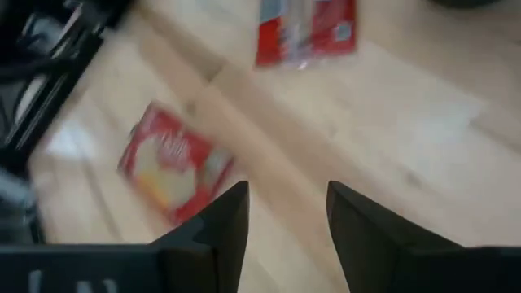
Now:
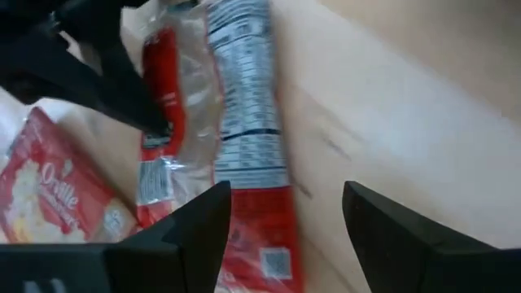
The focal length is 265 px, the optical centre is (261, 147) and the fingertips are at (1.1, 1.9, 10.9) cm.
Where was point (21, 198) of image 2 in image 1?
[144, 158]
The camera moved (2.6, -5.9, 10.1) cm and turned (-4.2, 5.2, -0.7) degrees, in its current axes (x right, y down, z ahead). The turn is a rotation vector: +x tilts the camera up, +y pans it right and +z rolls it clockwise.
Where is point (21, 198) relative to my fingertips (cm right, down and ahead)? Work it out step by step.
In image 1: (144, 158)
Lens distortion: small
Without the rotation = (144, 158) rotated by (4.2, -5.2, 0.7) degrees = (114, 137)
Disparity in x = 114 - 21 = 93 px
Pixels from centre = 114 - 261 = -147 px
Depth = (focal length × move right - pixels from centre × move ahead) / disparity = (265 × 2.6 - (-147) × 10.1) / 93 = (689 - (-1484.7)) / 93 = 2173.7 / 93 = 23.4 cm
Right of the camera ≈ -21.5 cm
Down from the camera ≈ 4.5 cm
Offset = (right, down, depth) - fingertips = (-21.5, 4.5, 23.4) - (1.1, 1.9, 10.9) = (-22.6, 2.6, 12.5) cm
Would closing now pinch that exact spot? no
